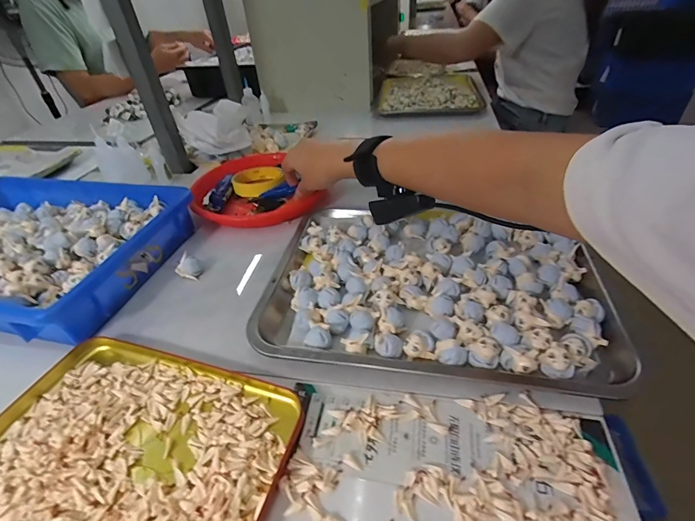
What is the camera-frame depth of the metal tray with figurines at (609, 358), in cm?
40.9
